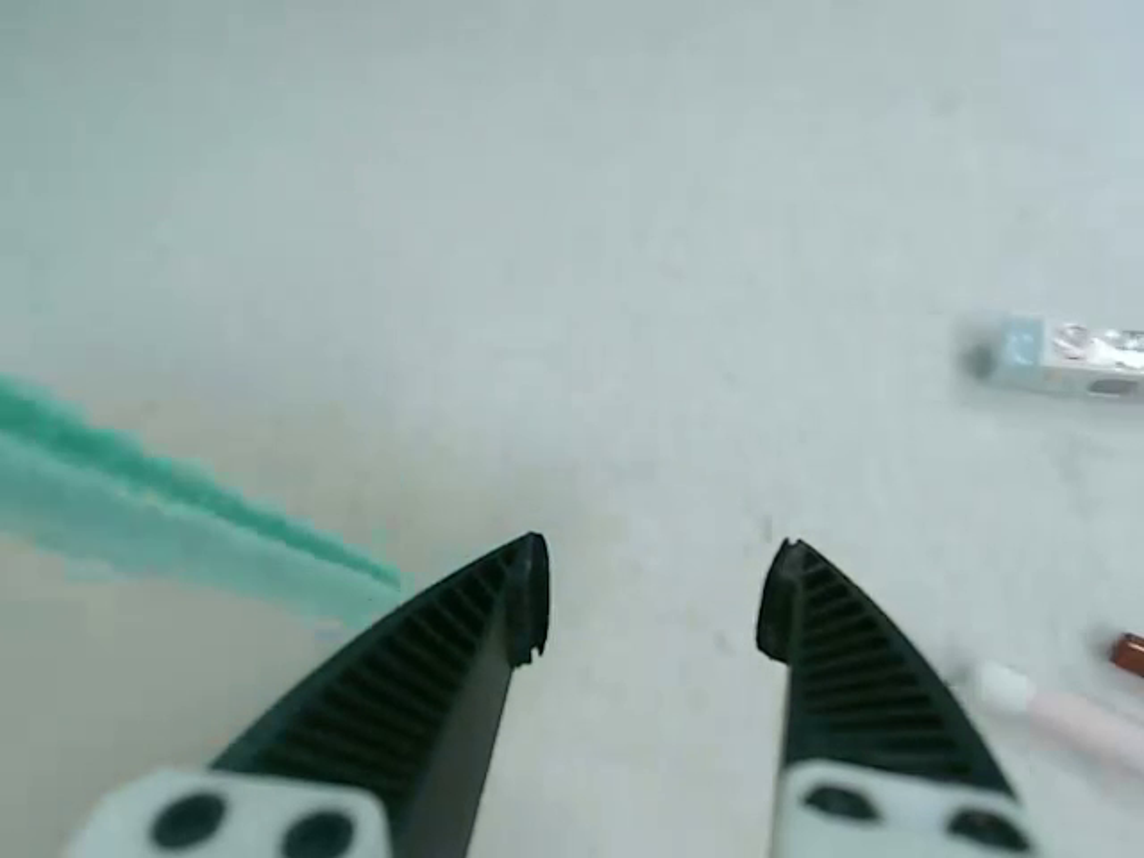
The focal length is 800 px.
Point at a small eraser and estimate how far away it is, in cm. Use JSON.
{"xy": [1069, 351], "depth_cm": 21.3}
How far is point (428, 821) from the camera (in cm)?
8.3
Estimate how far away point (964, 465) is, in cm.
22.3
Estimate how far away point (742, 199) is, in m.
0.263
